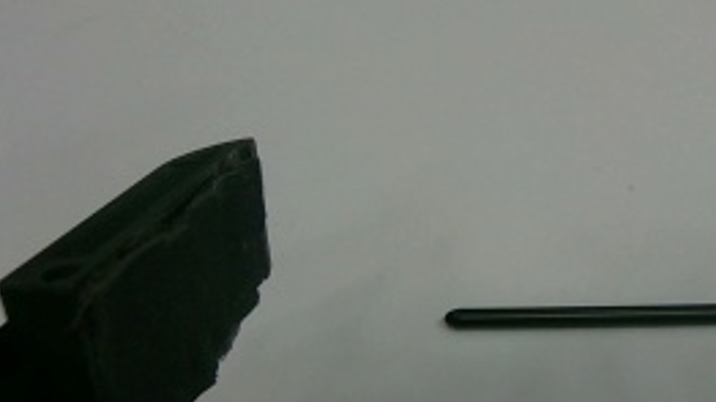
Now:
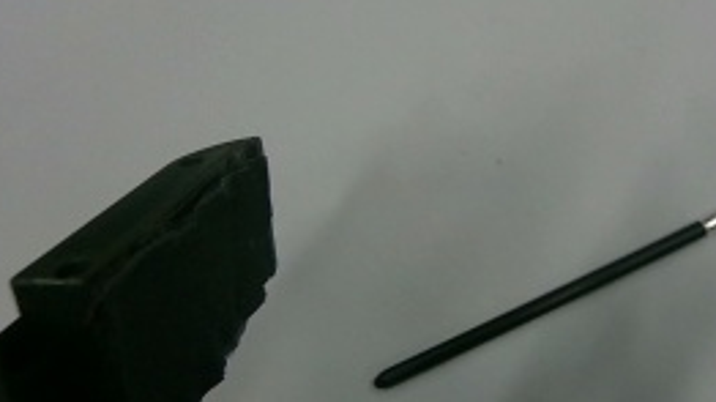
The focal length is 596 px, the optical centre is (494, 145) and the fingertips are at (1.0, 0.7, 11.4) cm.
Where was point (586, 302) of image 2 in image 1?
[689, 331]
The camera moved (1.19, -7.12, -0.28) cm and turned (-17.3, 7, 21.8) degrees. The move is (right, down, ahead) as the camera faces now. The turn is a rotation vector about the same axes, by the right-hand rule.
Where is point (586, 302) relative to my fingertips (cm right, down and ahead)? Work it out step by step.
Match in image 1: (689, 331)
Lens distortion: small
Without the rotation = (689, 331) rotated by (17.3, -7, -21.8) degrees = (626, 80)
Disparity in y = 80 - 302 = -222 px
Pixels from centre = 80 - 145 = -65 px
Depth = (focal length * move down - pixels from centre * move ahead) / disparity = (596 * (-7.12) - (-65) * (-0.28)) / (-222) = (-4243.52 - 18.2) / (-222) = -4261.72 / (-222) = 19.2 cm
Right of the camera = (x - centre x) * depth / focal length = (586 - 494) * 19.2 / 596 = 3.0 cm
Down from the camera = (y - centre y) * depth / focal length = (302 - 145) * 19.2 / 596 = 5.1 cm
From the fingertips = (right, down, depth) - fingertips = (3.0, 5.1, 19.2) - (1.0, 0.7, 11.4) = (2.0, 4.4, 7.8) cm
Between the fingers? no
